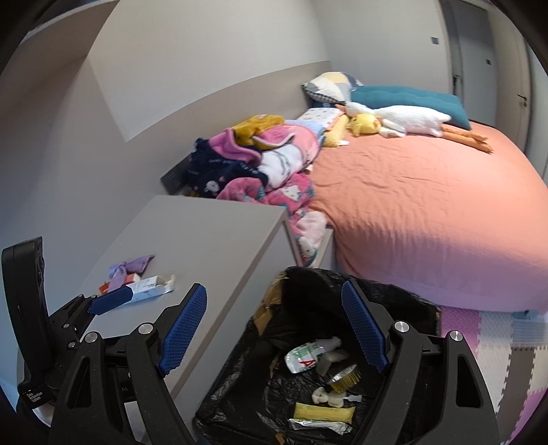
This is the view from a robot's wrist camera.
Out of the surface at (377, 118) and the surface at (204, 268), the one further from the camera is the surface at (377, 118).
Of the surface at (191, 348) and the surface at (123, 131), the shallower in depth is the surface at (191, 348).
Relative to the camera, the surface at (157, 262) sits at a depth of 16 inches.
In camera coordinates, the surface at (322, 397) has a depth of 14 inches.
Looking through the camera, the surface at (278, 397) is about 15 inches away.
The Euclidean distance from the surface at (123, 131) to the surface at (204, 268) measures 21 inches.
